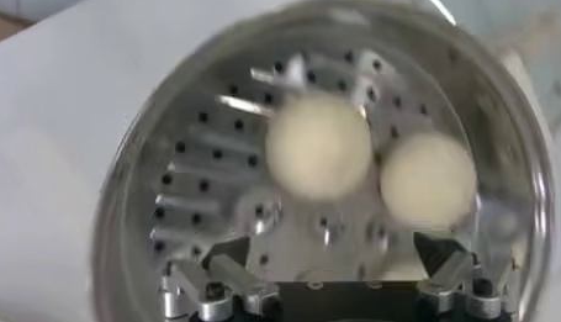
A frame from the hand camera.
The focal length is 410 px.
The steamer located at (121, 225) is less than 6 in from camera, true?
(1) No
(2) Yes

1

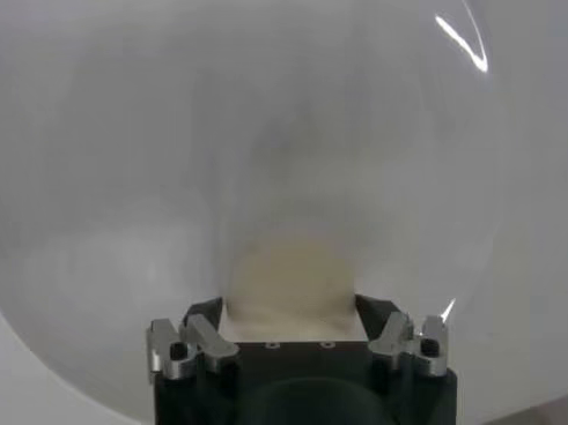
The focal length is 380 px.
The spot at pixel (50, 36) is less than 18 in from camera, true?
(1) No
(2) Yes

2

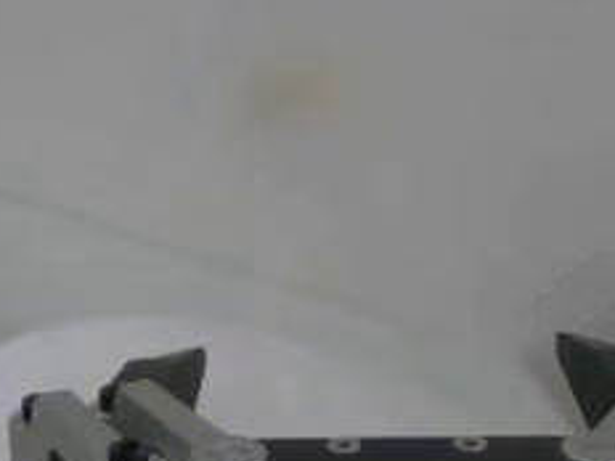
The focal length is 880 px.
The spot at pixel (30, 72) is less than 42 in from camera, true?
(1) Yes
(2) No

1

